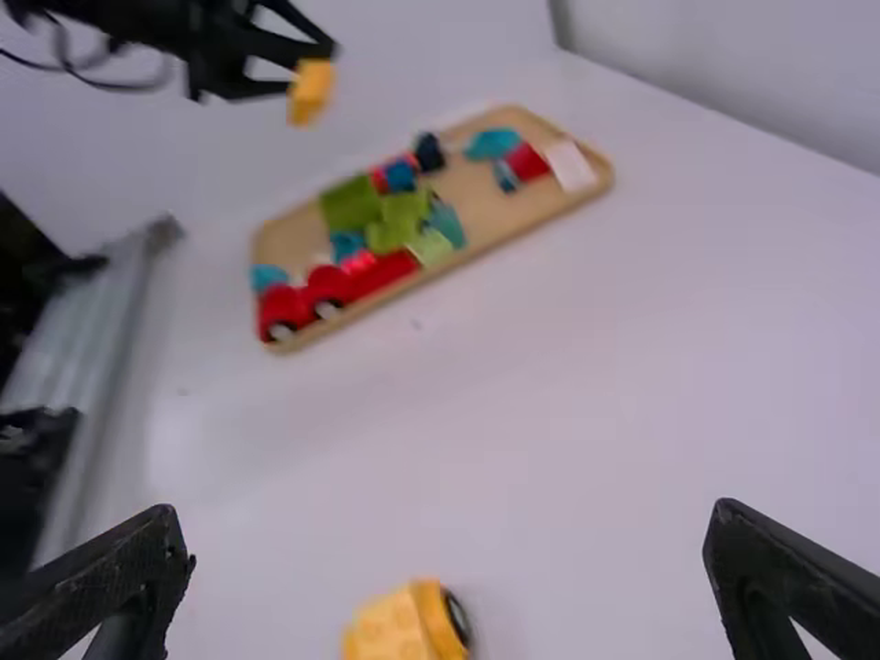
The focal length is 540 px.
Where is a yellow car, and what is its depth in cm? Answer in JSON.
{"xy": [420, 622], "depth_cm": 25.0}
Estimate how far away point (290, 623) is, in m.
0.315
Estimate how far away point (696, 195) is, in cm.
45.5
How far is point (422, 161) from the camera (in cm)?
63.1
